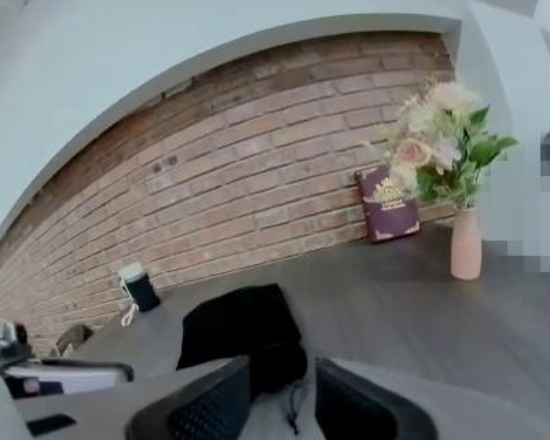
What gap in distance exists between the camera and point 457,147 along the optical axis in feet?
0.728

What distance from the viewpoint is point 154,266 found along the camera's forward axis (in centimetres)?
76.4

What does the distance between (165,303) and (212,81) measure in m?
0.761

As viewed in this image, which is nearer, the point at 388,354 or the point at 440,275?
the point at 388,354

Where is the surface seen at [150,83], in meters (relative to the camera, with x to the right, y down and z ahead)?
(-0.376, -0.432, 0.544)

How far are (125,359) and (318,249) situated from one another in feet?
2.079

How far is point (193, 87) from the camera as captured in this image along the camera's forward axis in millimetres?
654

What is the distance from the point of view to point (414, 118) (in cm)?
24.0

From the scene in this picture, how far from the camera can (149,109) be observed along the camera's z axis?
0.677 metres

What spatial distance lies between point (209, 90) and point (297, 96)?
29.3 cm

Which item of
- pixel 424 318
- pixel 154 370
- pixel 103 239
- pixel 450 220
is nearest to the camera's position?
pixel 424 318

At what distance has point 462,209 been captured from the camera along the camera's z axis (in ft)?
0.909

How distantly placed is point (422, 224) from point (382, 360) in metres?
0.592

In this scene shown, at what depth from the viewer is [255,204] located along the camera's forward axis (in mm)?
692

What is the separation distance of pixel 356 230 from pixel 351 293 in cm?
33.6

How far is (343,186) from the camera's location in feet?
2.151

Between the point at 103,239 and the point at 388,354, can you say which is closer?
the point at 388,354

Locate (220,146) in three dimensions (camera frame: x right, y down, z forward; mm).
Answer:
(-179, -247, 676)

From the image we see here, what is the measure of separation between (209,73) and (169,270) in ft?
2.408

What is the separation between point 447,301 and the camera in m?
0.253

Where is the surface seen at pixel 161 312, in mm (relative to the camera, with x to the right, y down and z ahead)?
(-352, 273, 547)

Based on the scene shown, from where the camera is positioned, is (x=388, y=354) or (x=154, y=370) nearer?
(x=388, y=354)

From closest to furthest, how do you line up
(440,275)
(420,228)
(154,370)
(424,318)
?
(424,318) → (154,370) → (440,275) → (420,228)
